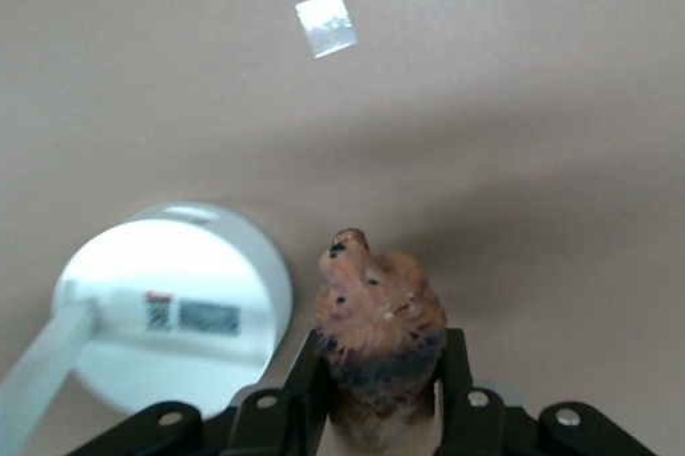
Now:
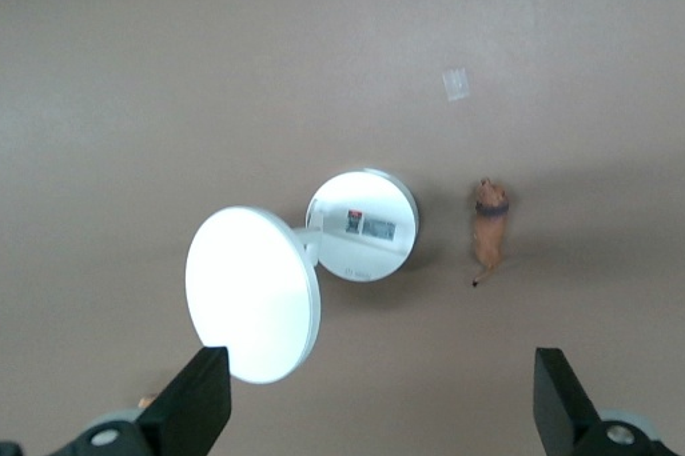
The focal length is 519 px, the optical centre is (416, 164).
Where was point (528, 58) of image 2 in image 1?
out of view
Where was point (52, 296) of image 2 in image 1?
out of view
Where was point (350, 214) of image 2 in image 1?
[149, 296]
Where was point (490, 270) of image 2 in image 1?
hidden
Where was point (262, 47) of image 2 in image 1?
out of view
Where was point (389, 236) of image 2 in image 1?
[231, 330]
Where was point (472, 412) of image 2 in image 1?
out of view
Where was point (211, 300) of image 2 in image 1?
out of view
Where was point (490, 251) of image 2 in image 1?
hidden
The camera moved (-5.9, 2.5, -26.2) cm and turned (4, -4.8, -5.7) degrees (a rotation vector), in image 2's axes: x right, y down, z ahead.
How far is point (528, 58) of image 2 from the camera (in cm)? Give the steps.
Match in image 1: out of view, so can't triangulate
Depth ≈ 53.6 cm
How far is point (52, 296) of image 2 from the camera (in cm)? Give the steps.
Match in image 1: out of view, so can't triangulate
Depth ≈ 62.6 cm
